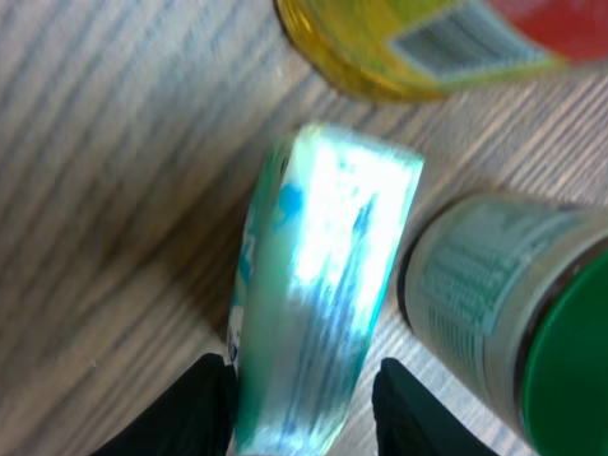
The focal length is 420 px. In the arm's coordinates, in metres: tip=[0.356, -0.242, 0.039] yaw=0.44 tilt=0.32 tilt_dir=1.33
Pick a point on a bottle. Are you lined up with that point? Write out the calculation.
Bottle: at (552, 288)
Going straight down, the gripper lands at: (296, 377)
Error right in the image ≈ 0.055 m
Error up in the image ≈ 0.023 m
Image right, in the arm's axes = (cos(yaw), sin(yaw)) = (cos(0.44), sin(0.44)) = (0.905, 0.426)
Image up, in the arm's axes = (-sin(yaw), cos(yaw)) = (-0.426, 0.905)
Move = error right × image right + error up × image up = 0.055 × (0.905, 0.426) + 0.023 × (-0.426, 0.905) = (0.040, 0.044) m
Target = tip + move = (0.356, -0.242) + (0.040, 0.044) = (0.396, -0.198) m
Length of the move = √(0.040² + 0.044²) = 0.059 m
Lined up (within 0.02 m)? 0.059 ≥ 0.02, so no
